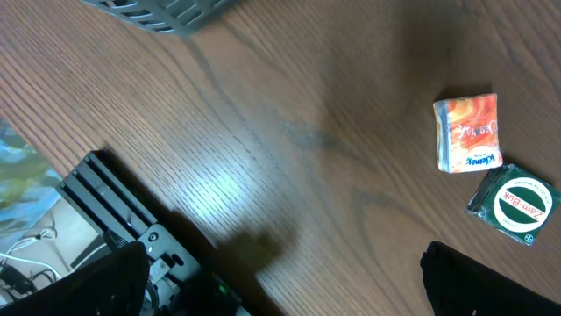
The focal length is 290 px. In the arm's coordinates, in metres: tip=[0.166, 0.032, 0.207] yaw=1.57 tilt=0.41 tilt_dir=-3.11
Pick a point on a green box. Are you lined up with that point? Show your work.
Green box: at (514, 201)
Spot straight below the gripper: (284, 179)
Offset right in the image ≈ 0.232 m
Offset up in the image ≈ -0.016 m
Image right, in the arm's axes = (cos(yaw), sin(yaw)) = (cos(1.57), sin(1.57)) = (0.001, 1.000)
Image up, in the arm's axes = (-sin(yaw), cos(yaw)) = (-1.000, 0.001)
Move = offset right × image right + offset up × image up = 0.232 × (0.001, 1.000) + (-0.016) × (-1.000, 0.001) = (0.016, 0.232) m
Goal = tip + move = (0.166, 0.032) + (0.016, 0.232) = (0.182, 0.264) m
Distance to move = √(0.016² + 0.232²) = 0.233 m
Lined up (within 0.02 m)? 0.233 ≥ 0.02, so no
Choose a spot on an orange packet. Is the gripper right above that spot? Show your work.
Orange packet: at (466, 114)
Spot straight below the gripper: (284, 179)
Offset right in the image ≈ 0.175 m
Offset up in the image ≈ 0.069 m
Image right, in the arm's axes = (cos(yaw), sin(yaw)) = (cos(1.57), sin(1.57)) = (0.001, 1.000)
Image up, in the arm's axes = (-sin(yaw), cos(yaw)) = (-1.000, 0.001)
Move = offset right × image right + offset up × image up = 0.175 × (0.001, 1.000) + 0.069 × (-1.000, 0.001) = (-0.069, 0.175) m
Goal = tip + move = (0.166, 0.032) + (-0.069, 0.175) = (0.097, 0.207) m
Distance to move = √((-0.069)² + 0.175²) = 0.188 m
Lined up (within 0.02 m)? 0.188 ≥ 0.02, so no
